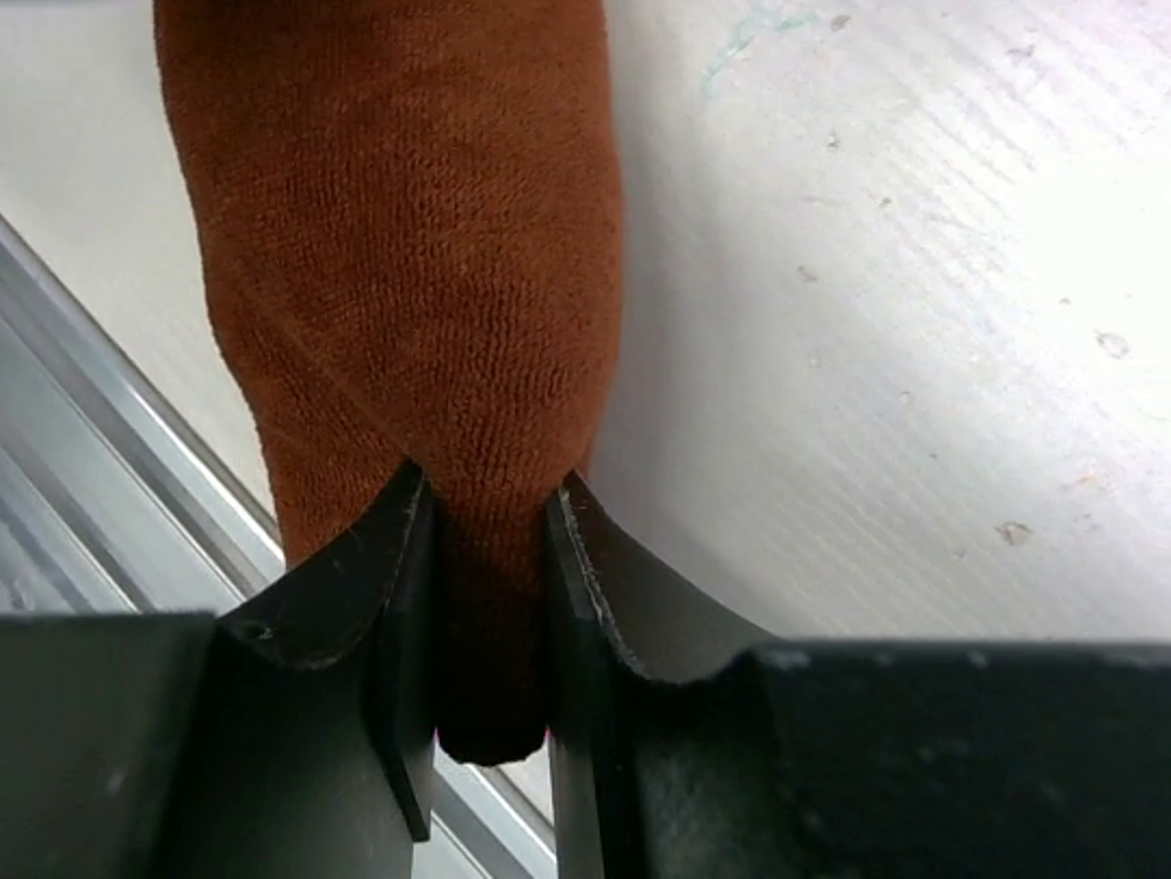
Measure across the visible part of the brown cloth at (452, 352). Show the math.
Real span ≈ 6.2 cm
Endpoints: (241, 384), (618, 328)
Span in pixels = √((618 - 241)² + (384 - 328)²) = 381 px
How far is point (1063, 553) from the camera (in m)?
0.146
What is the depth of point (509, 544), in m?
0.123
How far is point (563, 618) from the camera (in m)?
0.101
